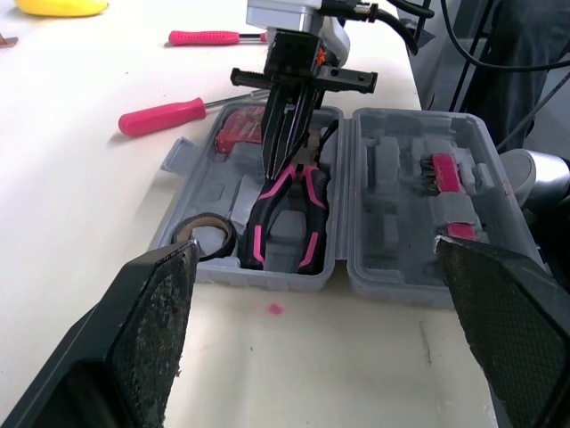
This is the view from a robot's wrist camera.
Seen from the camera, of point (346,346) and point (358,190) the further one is point (358,190).
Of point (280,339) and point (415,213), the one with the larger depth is point (415,213).
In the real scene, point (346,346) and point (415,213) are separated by 108 mm, point to point.
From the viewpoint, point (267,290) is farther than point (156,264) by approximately 151 mm.
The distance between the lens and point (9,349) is 209 mm.
